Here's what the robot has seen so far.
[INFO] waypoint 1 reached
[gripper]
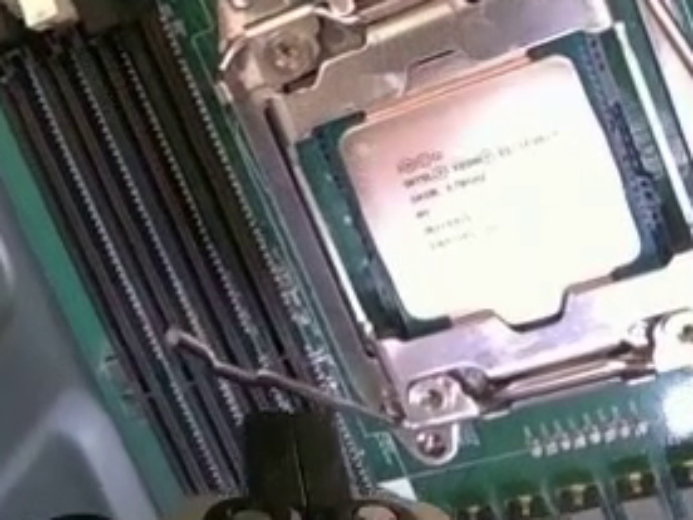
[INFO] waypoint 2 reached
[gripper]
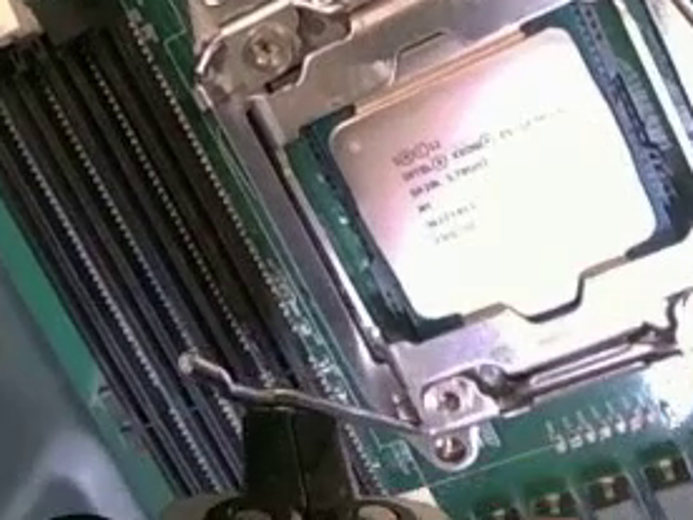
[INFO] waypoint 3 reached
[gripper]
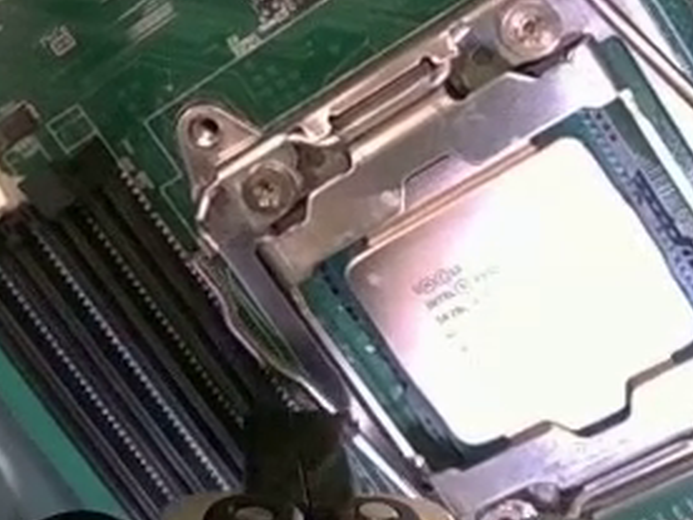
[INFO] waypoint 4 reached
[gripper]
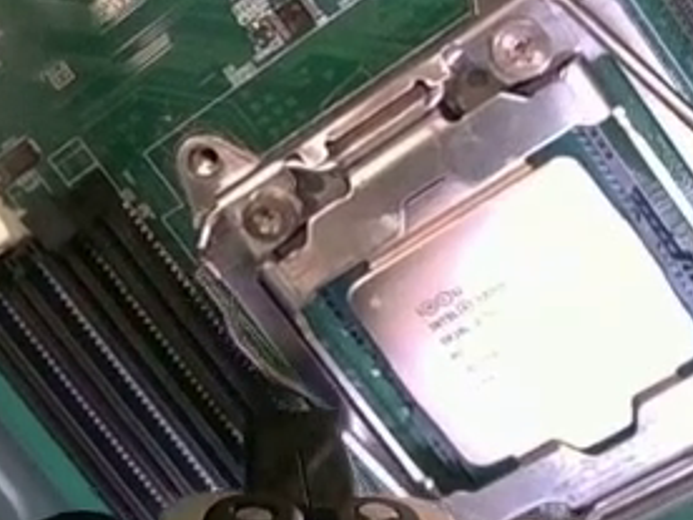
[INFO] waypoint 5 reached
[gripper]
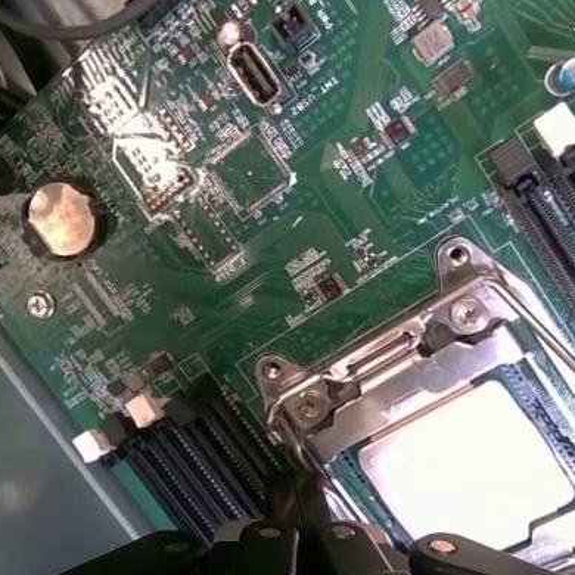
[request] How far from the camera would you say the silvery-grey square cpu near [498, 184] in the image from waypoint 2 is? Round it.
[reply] 16 cm
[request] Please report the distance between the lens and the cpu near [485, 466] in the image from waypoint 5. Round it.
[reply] 15 cm
